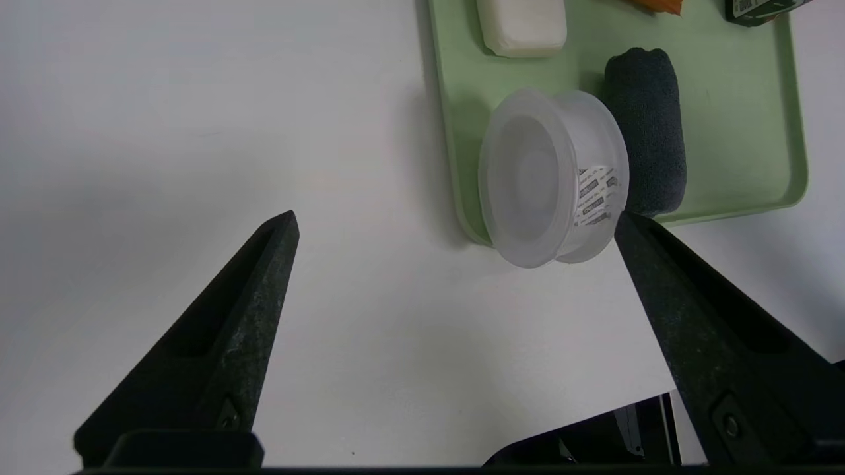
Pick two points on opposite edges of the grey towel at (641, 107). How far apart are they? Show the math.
True size ≈ 12.1 cm
Edges: (632, 48), (657, 213)
Size in pixels = √((657 − 632)² + (213 − 48)²) = 167 px
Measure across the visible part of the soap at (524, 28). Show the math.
True size ≈ 6.0 cm
Edges: (481, 28), (566, 28)
Size in pixels = 566 − 481 = 85 px
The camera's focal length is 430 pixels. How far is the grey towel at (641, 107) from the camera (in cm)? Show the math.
Depth = focal length × true size ÷ size in pixels = 430 × 12.1 ÷ 167 = 31.2 cm
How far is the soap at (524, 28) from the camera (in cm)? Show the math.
Depth = focal length × true size ÷ size in pixels = 430 × 6.0 ÷ 85 = 30.4 cm
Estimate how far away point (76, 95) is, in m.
0.233
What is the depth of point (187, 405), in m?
0.065
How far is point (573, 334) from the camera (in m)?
0.332
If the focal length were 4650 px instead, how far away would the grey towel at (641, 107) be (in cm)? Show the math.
Depth = focal length × true size ÷ size in pixels = 4650 × 12.1 ÷ 167 = 336.9 cm
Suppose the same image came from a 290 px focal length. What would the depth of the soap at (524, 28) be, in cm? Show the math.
Depth = focal length × true size ÷ size in pixels = 290 × 6.0 ÷ 85 = 20.5 cm
